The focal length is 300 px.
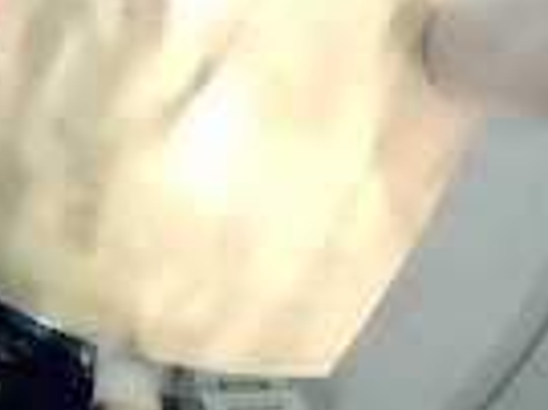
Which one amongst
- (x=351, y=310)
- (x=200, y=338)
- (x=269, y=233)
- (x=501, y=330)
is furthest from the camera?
(x=501, y=330)

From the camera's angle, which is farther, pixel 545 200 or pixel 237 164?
pixel 545 200

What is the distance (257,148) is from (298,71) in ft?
0.318

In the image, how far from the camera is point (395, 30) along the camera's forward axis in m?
0.308

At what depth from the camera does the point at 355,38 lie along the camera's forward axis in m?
0.304

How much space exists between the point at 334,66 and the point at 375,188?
18.0 cm

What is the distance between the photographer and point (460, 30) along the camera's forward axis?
0.258 m

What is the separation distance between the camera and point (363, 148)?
14.78 inches

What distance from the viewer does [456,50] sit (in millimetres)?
272

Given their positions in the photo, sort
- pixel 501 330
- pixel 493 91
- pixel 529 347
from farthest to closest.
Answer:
pixel 501 330 → pixel 529 347 → pixel 493 91

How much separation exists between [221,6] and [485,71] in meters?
0.289

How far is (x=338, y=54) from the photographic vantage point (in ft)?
1.018

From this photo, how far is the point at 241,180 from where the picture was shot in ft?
1.171

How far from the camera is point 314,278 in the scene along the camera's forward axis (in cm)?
45.4

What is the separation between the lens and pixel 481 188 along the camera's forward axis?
774 millimetres

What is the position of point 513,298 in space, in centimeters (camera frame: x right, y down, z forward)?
(58.4, 29.6, 66.0)

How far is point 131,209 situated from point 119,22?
0.634 feet

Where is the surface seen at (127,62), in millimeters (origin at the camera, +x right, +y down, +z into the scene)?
(-150, -125, 272)

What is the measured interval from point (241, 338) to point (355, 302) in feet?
0.606

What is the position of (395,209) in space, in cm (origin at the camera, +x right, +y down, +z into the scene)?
(17.6, 1.3, 43.7)

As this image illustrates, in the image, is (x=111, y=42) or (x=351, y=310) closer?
(x=111, y=42)

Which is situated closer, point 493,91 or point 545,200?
point 493,91

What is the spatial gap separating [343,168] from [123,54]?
28.0cm
